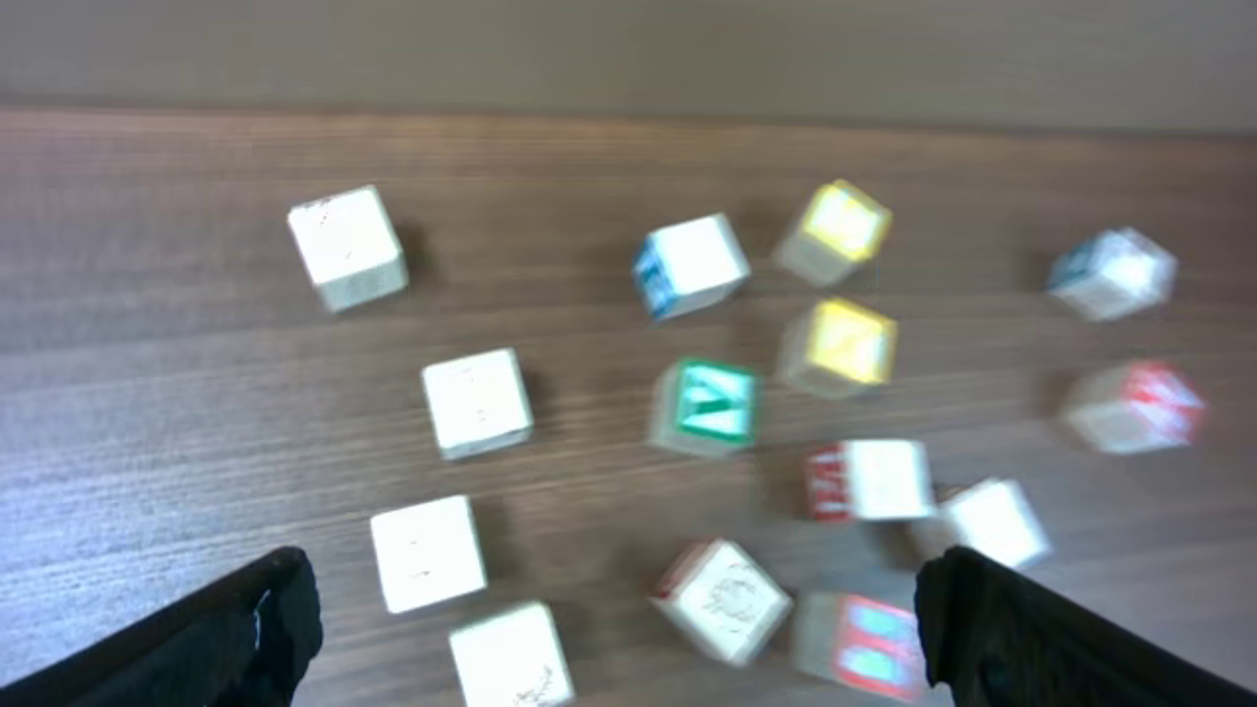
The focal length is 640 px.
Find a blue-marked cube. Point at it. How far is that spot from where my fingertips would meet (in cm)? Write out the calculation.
Where the fingertips would meet: at (624, 580), depth: about 9.5 cm
Blue-marked cube: at (692, 268), depth: about 25.4 cm
Ahead = object depth - fingertip depth = 25.4 - 9.5 = 15.9 cm
Right of the fingertips: about 2.6 cm
Down from the fingertips: about -6.8 cm
Straight-line distance = sqrt(ahead^2 + right^2 + down^2) = sqrt(15.9^2 + 2.6^2 + (-6.8)^2) = 17.5 cm
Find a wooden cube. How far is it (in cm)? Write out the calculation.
Pixel: (342, 226)
Edge pixels: (330, 198), (368, 299)
Span in the image = sqrt((368 - 330)^2 + (299 - 198)^2) = 108 px
Physical span: about 3.9 cm
Distance = focal length * physical span / span in the image = 640 * 3.9 / 108 = 23.1 cm
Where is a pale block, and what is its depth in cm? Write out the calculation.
Pixel: (478, 395)
Edge pixels: (430, 415), (524, 393)
Span in the image = sqrt((524 - 430)^2 + (415 - 393)^2) = 97 px
Physical span: about 3.2 cm
Distance = focal length * physical span / span in the image = 640 * 3.2 / 97 = 21.1 cm
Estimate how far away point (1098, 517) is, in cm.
29.5
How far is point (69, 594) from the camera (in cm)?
20.2
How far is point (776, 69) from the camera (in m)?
0.295
